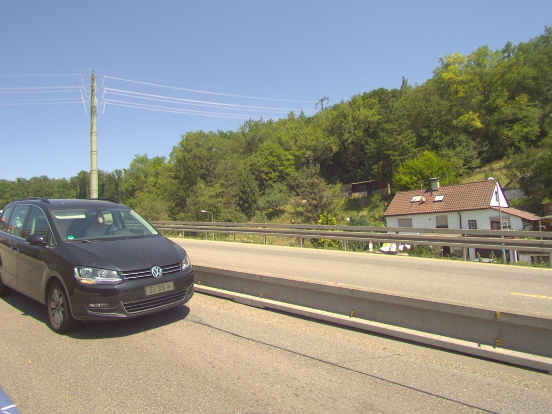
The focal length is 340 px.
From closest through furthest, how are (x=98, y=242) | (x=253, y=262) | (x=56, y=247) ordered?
1. (x=56, y=247)
2. (x=98, y=242)
3. (x=253, y=262)

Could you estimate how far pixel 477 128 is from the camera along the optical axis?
202ft

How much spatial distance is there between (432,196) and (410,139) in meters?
20.7

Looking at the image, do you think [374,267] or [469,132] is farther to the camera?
[469,132]

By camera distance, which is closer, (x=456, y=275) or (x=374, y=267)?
(x=456, y=275)

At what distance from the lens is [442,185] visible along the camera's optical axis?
152ft

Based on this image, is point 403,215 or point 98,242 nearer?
point 98,242

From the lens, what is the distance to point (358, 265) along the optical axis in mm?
9394

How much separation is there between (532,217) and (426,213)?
29.8 feet

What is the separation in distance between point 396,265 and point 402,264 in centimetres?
23

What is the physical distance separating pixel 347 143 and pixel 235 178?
24181 millimetres

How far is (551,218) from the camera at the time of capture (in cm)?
3375

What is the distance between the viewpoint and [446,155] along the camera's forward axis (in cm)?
5182

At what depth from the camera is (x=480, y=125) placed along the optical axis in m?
60.3

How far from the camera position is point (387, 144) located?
56.6 m

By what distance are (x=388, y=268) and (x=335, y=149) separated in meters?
66.9

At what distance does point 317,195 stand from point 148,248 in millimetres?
37090

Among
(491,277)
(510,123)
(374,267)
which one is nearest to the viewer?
(491,277)

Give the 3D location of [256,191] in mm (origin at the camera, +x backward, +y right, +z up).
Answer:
(-74417, -4229, 3333)

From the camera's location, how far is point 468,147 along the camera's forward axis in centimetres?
5976

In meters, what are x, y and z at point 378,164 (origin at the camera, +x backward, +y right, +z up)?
(-61.07, 17.71, 7.18)

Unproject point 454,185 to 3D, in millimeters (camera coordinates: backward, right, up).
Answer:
(-40097, 19987, 2301)

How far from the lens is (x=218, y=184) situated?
68.3 m
